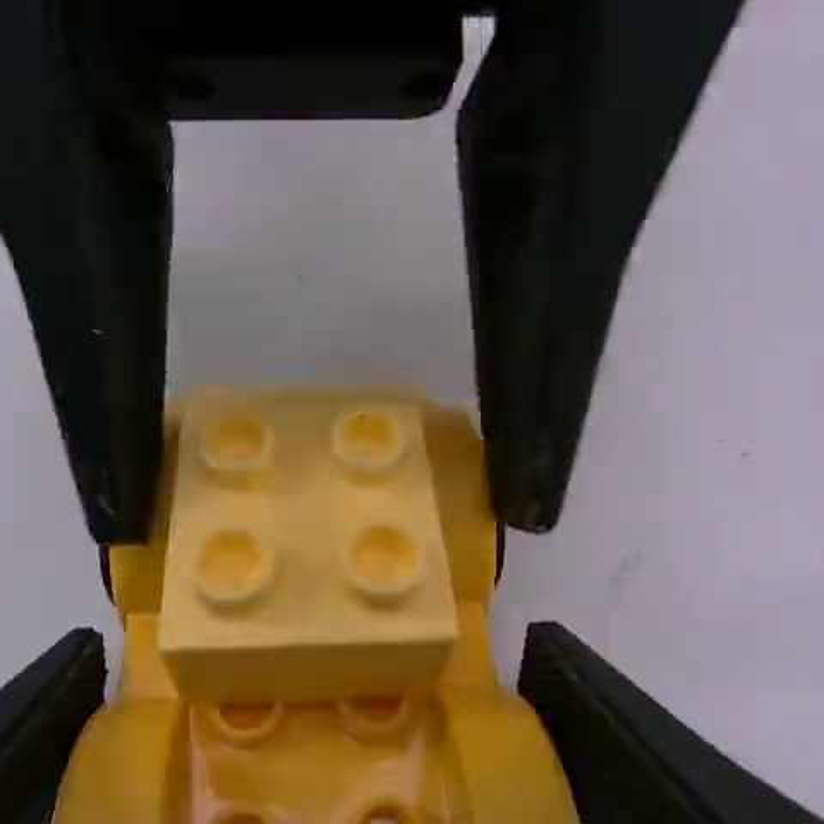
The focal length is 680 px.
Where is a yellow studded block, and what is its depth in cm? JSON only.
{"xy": [309, 593], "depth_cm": 7.6}
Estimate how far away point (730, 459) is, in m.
0.139
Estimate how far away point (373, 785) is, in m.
0.079
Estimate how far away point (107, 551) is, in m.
0.102
